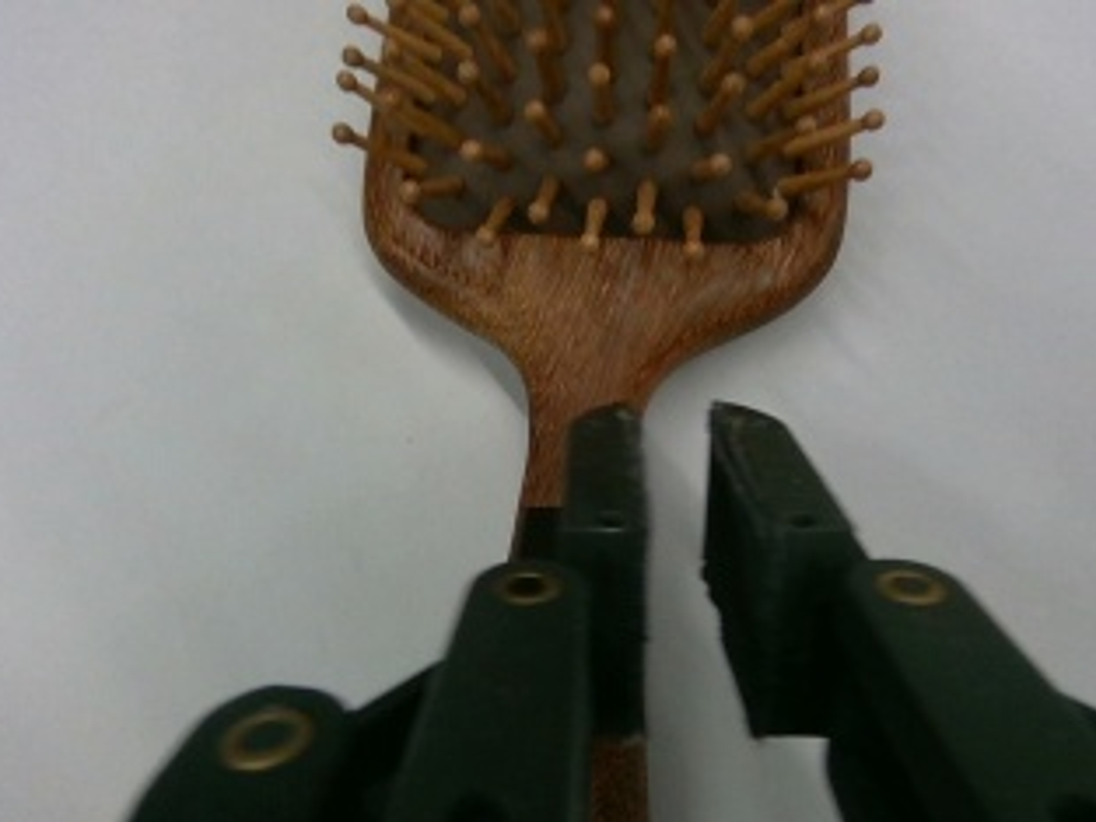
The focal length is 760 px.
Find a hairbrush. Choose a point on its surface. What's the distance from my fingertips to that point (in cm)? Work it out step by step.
Where the fingertips would meet: at (664, 463), depth: about 11.2 cm
Hairbrush: at (607, 173), depth: about 10.6 cm
Forward = object depth - fingertip depth = 10.6 - 11.2 = -0.6 cm
Right of the fingertips: about -0.8 cm
Down from the fingertips: about -4.1 cm
Total distance = sqrt(forward^2 + right^2 + down^2) = sqrt((-0.6)^2 + (-0.8)^2 + (-4.1)^2) = 4.2 cm
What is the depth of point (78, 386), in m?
0.136
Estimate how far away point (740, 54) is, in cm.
10.5
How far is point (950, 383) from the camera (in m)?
0.134
